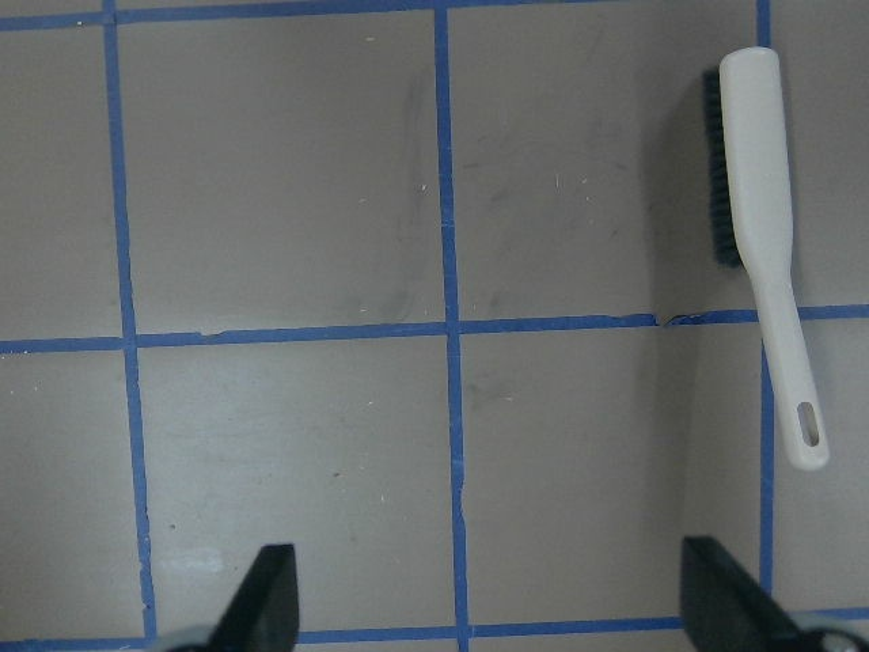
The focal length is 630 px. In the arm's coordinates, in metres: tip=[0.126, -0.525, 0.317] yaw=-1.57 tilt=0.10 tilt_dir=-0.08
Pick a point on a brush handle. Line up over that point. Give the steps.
Brush handle: at (797, 408)
Going straight down, the gripper lands at: (454, 400)
Error right in the picture ≈ 0.217 m
Error up in the picture ≈ -0.001 m
Picture right, in the arm's axes = (cos(yaw), sin(yaw)) = (cos(-1.57), sin(-1.57)) = (0.001, -1.000)
Picture up, in the arm's axes = (-sin(yaw), cos(yaw)) = (1.000, 0.001)
Move = error right * picture right + error up * picture up = 0.217 * (0.001, -1.000) + (-0.001) * (1.000, 0.001) = (-0.001, -0.217) m
Goal = tip + move = (0.126, -0.525) + (-0.001, -0.217) = (0.125, -0.742) m
Length of the move = sqrt((-0.001)^2 + (-0.217)^2) = 0.217 m
Already lined up (within 0.02 m)? 0.217 >= 0.02, so no
